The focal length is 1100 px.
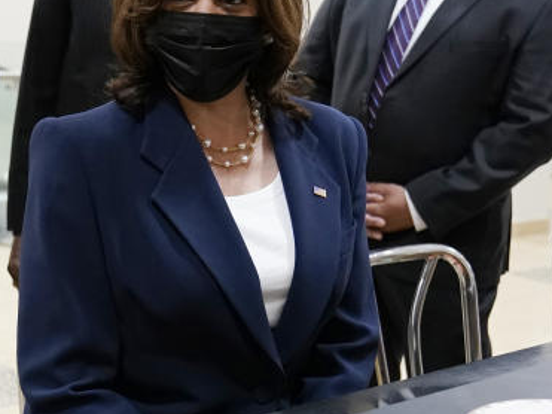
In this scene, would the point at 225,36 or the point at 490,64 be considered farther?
the point at 490,64

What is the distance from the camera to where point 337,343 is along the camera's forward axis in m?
1.64

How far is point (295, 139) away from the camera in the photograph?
1638 millimetres

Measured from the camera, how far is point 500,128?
7.72ft

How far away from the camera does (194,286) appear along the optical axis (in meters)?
1.42

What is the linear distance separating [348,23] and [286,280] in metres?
1.14

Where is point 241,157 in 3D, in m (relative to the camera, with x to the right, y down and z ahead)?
(-0.05, -0.07, 1.59)

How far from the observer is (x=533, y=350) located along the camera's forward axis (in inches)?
64.5

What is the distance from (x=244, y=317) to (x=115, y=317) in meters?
0.17

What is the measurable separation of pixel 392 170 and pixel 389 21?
33cm

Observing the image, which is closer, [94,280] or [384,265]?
[94,280]

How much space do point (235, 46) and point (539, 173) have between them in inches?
202

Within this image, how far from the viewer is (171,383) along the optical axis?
1.45 metres

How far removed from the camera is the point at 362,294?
166cm

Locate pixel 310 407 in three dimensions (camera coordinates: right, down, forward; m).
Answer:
(0.04, 0.25, 1.35)

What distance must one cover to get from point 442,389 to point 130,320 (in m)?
0.42

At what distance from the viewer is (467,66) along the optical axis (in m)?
2.35

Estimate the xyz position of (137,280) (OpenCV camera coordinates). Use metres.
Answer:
(-0.18, 0.10, 1.42)

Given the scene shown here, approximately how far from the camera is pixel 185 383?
1.45 metres

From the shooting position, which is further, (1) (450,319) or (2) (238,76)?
(1) (450,319)

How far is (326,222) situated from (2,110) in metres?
4.25
